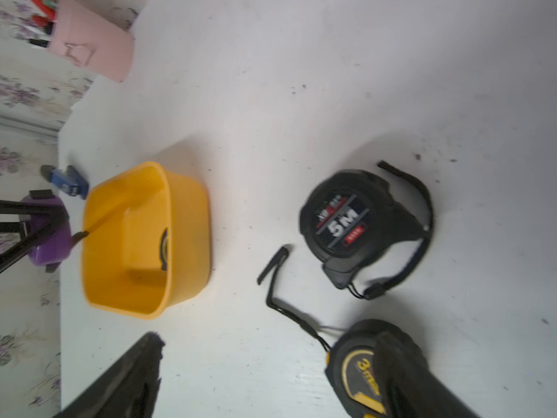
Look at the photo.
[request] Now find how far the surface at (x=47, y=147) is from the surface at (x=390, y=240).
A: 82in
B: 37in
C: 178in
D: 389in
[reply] B
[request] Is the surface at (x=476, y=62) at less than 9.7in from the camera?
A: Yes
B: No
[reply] A
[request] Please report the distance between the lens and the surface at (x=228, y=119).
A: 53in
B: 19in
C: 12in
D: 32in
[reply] C
